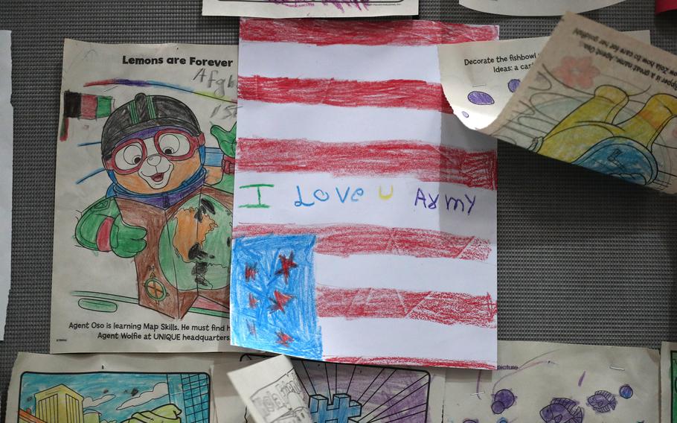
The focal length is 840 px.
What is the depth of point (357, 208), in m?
0.692
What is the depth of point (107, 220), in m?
0.693
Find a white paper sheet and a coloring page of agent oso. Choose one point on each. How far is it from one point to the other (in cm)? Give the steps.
White paper sheet: at (361, 198), depth ≈ 69.2 cm
Coloring page of agent oso: at (144, 199), depth ≈ 69.4 cm
Gap in the image plane ≈ 17.8 cm
Depth gap = 69.4 - 69.2 = 0.2 cm
Total distance = √(gap in the image plane² + depth gap²) = √(17.8² + 0.2²) = 17.8 cm
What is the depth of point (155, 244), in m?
0.693
